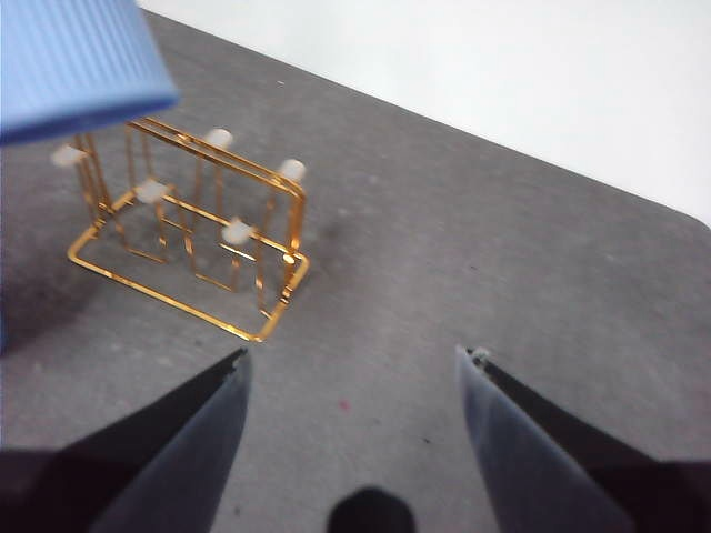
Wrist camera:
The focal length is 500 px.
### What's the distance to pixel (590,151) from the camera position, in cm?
About 80.1 centimeters

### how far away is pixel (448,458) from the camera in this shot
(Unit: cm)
About 48.9 centimeters

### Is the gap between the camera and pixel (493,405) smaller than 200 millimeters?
Yep

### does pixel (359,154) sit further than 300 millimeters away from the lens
Yep

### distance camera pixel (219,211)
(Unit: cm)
About 61.2 centimeters

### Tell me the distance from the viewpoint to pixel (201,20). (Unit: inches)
About 32.5 inches

